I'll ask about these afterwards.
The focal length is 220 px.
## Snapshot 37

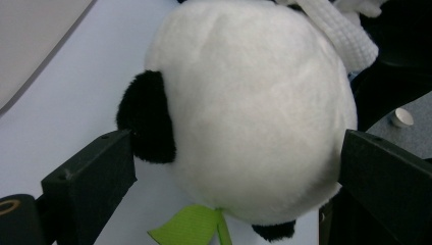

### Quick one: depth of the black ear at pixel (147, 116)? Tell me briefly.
Maybe 95 millimeters.

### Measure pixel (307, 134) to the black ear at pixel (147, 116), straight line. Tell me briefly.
Just about 73 millimeters.

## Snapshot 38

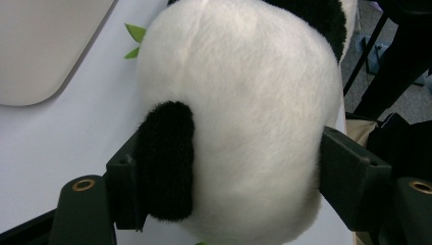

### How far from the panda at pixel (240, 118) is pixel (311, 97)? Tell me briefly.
That's roughly 25 millimeters.

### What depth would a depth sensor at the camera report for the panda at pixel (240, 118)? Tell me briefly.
Its depth is about 69 millimeters.

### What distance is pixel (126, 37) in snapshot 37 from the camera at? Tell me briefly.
247 millimeters.

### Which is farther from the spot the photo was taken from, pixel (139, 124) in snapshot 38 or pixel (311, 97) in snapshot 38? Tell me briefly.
Pixel (139, 124) in snapshot 38, I'd say.

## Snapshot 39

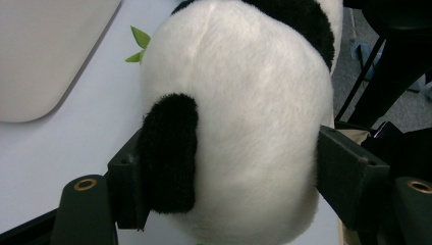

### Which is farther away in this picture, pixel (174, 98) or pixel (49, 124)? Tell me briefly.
My answer is pixel (49, 124).

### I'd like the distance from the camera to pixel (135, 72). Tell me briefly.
Maybe 253 millimeters.

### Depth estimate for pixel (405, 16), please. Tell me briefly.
I'd say 296 millimeters.

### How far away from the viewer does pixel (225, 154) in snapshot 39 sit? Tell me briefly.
I'd say 70 millimeters.

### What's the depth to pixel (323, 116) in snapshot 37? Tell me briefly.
Roughly 105 millimeters.

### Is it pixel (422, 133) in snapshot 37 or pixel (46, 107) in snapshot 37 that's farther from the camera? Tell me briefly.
Pixel (422, 133) in snapshot 37 is more distant.

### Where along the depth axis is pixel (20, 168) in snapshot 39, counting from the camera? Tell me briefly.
Around 189 millimeters.

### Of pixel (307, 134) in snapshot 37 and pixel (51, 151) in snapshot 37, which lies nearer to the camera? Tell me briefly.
That's pixel (307, 134) in snapshot 37.

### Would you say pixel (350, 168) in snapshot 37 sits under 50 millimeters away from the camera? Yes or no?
no

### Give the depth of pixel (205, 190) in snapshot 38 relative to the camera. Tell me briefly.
Its depth is about 74 millimeters.

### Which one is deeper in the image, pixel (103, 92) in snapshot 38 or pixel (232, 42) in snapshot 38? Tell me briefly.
Pixel (103, 92) in snapshot 38 sits farther back.

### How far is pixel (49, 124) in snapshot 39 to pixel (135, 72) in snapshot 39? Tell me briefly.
Close to 100 millimeters.

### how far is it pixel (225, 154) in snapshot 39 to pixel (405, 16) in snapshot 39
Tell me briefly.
I'd say 374 millimeters.

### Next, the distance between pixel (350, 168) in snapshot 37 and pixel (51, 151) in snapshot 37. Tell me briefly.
Around 201 millimeters.

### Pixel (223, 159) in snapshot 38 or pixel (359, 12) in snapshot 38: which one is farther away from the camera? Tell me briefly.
Pixel (359, 12) in snapshot 38 sits farther back.

